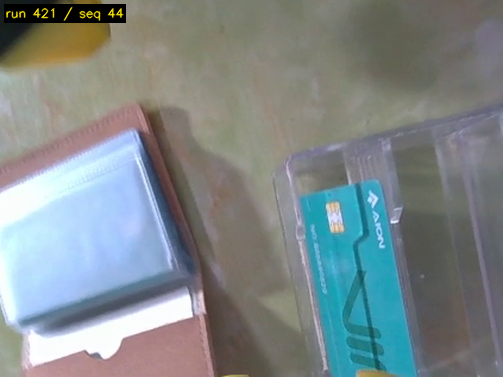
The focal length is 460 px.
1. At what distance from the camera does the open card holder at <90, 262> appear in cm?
About 21.5cm.
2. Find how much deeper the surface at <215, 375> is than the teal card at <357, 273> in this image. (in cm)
3.3cm behind.
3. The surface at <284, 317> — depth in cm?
The camera is 20.1cm from the surface at <284, 317>.
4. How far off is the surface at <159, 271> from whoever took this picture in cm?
Around 20.4cm.
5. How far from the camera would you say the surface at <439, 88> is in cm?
I'd say 17.9cm.
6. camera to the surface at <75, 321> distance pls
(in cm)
About 22.2cm from the camera.
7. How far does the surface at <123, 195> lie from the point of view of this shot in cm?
It's roughly 21.1cm from the lens.
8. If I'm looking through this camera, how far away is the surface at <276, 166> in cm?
I'd say 20.1cm.
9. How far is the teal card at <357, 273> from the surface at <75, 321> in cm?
Close to 14.0cm.
